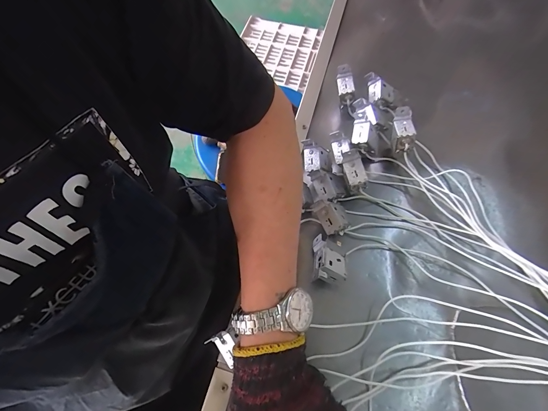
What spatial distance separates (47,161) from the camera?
0.563 ft

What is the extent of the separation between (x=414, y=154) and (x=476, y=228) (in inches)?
5.03

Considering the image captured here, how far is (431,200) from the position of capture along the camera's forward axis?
39.9cm

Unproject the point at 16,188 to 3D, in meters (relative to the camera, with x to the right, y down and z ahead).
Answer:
(-0.148, -0.010, 0.167)

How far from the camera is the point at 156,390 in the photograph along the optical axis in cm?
37.2

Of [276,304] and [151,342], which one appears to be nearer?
[276,304]

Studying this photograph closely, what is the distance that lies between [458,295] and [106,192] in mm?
378

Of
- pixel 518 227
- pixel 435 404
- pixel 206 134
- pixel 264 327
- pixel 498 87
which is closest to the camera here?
pixel 264 327

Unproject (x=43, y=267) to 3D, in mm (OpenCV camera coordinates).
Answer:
(-165, 45, 208)

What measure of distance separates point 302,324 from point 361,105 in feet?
1.02

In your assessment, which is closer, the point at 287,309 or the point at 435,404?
the point at 287,309

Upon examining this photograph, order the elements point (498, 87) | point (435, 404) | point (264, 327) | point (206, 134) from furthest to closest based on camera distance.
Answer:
point (498, 87) > point (435, 404) > point (206, 134) > point (264, 327)

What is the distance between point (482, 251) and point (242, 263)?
0.31 m

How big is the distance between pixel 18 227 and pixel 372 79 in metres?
0.45

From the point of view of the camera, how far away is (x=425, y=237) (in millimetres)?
388

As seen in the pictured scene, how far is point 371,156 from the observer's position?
420mm

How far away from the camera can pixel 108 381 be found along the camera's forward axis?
1.024 ft

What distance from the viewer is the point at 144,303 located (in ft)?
0.93

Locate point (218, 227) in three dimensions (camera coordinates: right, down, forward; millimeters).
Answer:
(-81, 32, 428)

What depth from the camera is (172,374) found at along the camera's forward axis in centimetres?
38.7

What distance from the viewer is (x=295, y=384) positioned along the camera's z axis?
241mm

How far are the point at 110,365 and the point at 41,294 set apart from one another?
0.467 ft

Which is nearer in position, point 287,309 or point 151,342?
point 287,309
